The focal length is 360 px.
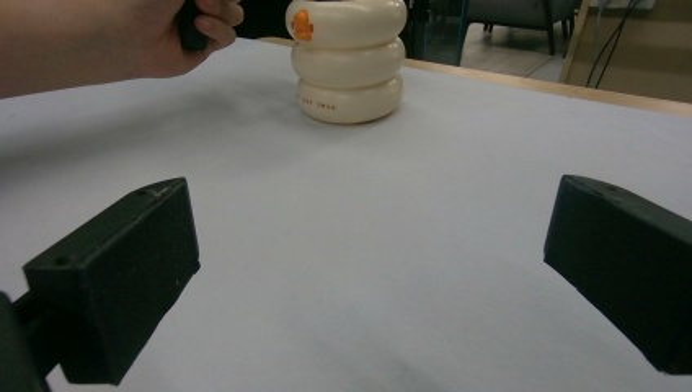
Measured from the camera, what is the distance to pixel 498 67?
8.876 ft

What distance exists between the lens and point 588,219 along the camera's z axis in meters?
0.08

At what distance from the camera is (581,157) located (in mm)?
256

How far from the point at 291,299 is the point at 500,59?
3228 mm

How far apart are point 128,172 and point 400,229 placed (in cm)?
21.5

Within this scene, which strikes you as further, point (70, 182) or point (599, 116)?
point (599, 116)

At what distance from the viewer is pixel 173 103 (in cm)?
39.2

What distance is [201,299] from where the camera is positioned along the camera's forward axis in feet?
0.56

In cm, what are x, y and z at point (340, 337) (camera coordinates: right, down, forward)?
(-0.2, 6.0, 15.0)

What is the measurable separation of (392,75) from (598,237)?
0.845 ft

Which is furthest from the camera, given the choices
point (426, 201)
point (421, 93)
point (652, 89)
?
point (652, 89)

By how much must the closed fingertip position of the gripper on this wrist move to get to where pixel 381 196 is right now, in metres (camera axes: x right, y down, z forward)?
(0.014, -0.006, 0.119)

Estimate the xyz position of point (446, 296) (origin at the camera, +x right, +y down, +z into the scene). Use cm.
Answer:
(4.7, 4.7, 16.4)

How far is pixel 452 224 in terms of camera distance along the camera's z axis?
20.4cm

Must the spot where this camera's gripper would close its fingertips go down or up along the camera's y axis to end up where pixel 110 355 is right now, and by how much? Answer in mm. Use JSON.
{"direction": "down", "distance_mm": 21}

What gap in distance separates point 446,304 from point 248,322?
0.09 m

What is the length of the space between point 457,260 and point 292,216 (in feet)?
0.33

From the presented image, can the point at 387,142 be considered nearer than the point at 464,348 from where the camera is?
No

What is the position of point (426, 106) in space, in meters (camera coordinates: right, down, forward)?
(0.080, -0.087, 0.349)

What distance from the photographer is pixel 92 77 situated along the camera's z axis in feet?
0.93

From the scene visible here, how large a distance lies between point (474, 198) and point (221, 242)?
156 millimetres

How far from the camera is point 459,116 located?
326mm

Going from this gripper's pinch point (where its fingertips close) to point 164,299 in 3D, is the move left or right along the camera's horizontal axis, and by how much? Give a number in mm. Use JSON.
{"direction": "left", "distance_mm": 48}

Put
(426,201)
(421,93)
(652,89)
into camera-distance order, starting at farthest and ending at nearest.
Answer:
(652,89) > (421,93) > (426,201)

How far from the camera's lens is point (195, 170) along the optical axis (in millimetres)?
271

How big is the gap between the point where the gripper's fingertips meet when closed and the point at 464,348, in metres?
0.07

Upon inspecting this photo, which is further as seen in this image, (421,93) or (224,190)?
(421,93)
